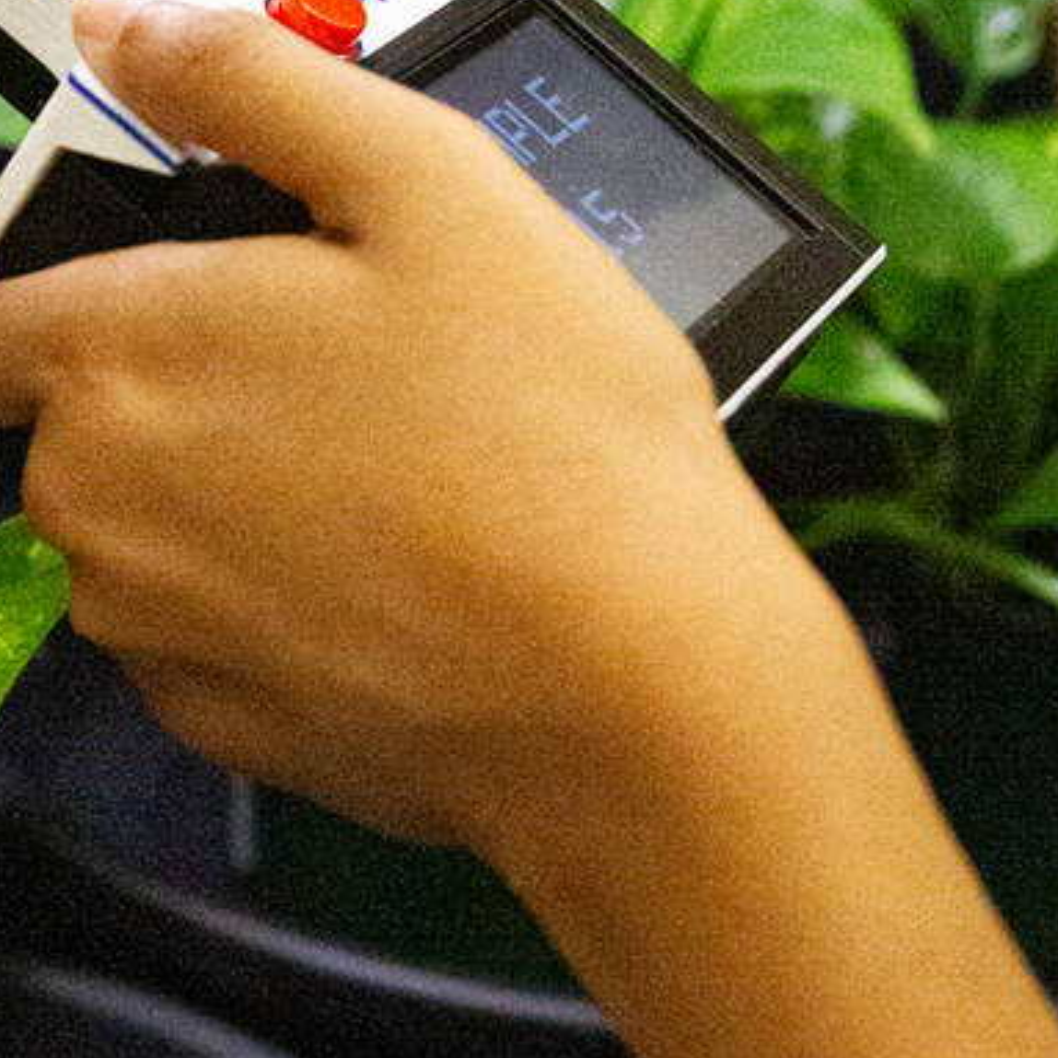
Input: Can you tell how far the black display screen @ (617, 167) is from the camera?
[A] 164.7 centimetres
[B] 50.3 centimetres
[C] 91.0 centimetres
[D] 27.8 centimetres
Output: B
